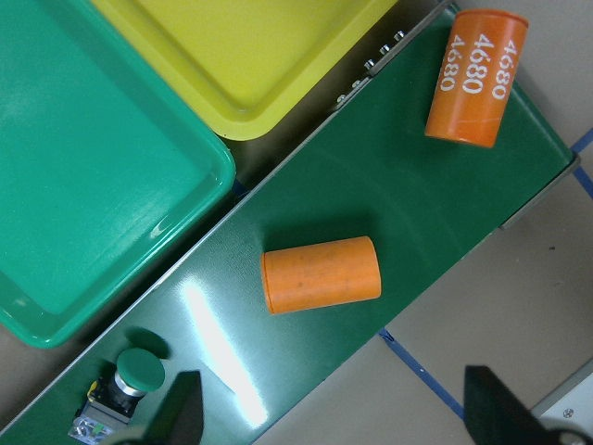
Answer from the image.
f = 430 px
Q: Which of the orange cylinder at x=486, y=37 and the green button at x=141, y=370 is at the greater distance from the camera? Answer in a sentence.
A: That's the green button.
